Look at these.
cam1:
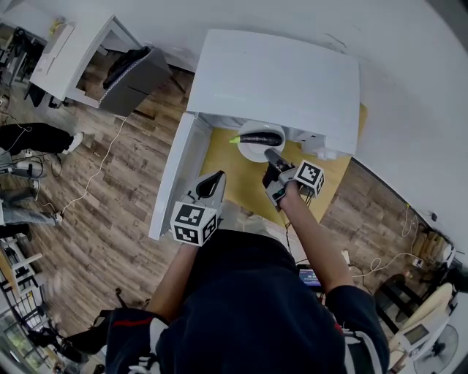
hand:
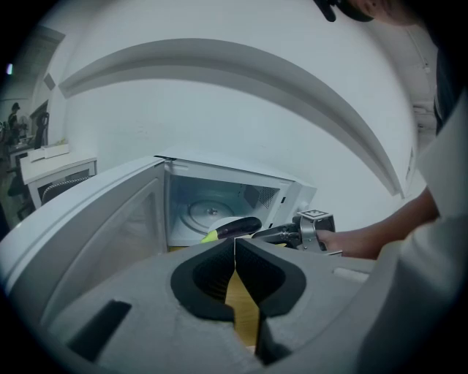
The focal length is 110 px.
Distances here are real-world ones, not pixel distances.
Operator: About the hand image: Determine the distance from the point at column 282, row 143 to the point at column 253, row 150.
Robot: 17.1 centimeters
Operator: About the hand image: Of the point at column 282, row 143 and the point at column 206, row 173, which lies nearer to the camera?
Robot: the point at column 206, row 173
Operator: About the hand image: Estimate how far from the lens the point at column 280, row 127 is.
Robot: 53.0 centimeters
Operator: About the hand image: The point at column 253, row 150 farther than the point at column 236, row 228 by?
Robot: 31.9 centimeters
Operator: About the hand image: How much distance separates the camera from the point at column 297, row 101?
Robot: 47.8 centimeters
